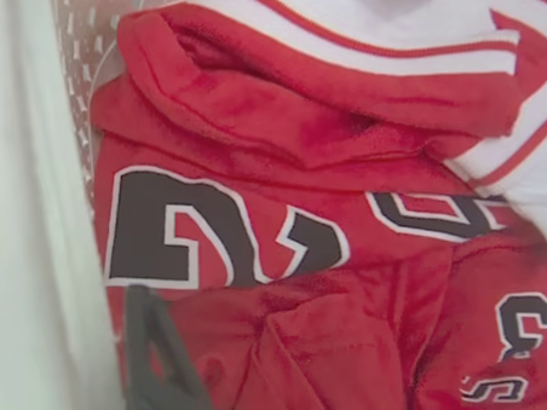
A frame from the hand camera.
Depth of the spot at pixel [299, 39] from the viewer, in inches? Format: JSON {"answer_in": 8.3}
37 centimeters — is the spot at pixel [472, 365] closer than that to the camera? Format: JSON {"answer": true}
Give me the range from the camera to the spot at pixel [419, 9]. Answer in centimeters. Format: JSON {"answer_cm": 21.6}
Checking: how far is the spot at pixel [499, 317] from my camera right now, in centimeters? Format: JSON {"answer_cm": 20.6}
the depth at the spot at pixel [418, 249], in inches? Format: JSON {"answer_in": 8.5}
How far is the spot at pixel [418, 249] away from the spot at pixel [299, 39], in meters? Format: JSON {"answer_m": 0.080}
